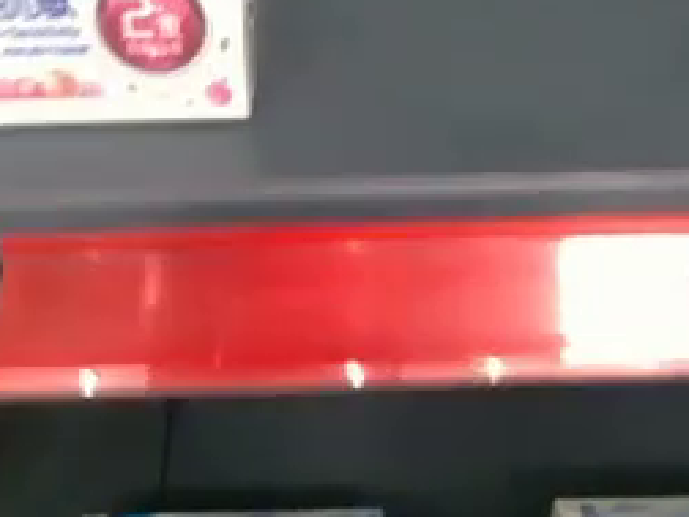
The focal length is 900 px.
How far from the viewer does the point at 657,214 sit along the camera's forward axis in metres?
0.231

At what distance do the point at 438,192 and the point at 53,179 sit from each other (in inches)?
3.90

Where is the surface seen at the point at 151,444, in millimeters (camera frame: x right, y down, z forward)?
(-151, 146, 680)

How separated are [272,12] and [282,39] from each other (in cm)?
2.1

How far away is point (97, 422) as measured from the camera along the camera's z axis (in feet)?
2.261

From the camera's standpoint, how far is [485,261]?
223mm

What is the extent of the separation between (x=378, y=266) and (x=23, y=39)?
4.34 inches

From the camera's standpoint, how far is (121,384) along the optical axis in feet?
0.731

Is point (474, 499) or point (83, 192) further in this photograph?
point (474, 499)

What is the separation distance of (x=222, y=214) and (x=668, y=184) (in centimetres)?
11.2

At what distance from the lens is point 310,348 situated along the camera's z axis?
0.225 meters

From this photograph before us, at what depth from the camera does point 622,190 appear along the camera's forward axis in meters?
0.230

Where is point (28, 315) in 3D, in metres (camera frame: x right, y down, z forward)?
(-0.079, 0.014, 0.217)

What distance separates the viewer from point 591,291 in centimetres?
22.7

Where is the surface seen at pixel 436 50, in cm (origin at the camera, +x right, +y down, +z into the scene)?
(2.8, -6.5, 28.5)

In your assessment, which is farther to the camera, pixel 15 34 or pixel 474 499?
pixel 474 499

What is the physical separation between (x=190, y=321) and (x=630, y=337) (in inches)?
4.38

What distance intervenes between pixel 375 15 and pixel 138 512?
0.463 meters

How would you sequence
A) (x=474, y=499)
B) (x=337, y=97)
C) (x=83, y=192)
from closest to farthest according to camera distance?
(x=83, y=192) < (x=337, y=97) < (x=474, y=499)

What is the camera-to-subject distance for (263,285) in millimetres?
221

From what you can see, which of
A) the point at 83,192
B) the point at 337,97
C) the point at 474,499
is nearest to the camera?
the point at 83,192

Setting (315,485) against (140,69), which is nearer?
(140,69)

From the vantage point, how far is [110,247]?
21.6cm
